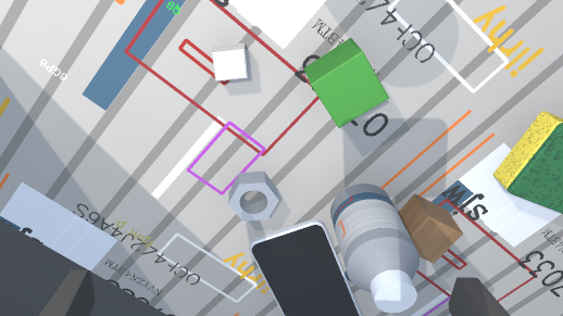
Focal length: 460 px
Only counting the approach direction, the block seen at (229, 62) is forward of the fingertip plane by 24.0 centimetres.
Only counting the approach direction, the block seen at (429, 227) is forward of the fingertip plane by 22.2 centimetres.
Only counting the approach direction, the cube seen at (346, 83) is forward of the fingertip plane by 21.8 centimetres.
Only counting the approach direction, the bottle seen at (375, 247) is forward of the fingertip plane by 17.6 centimetres.
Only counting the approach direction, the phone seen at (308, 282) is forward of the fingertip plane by 25.2 centimetres.
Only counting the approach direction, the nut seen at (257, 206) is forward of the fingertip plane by 25.0 centimetres.
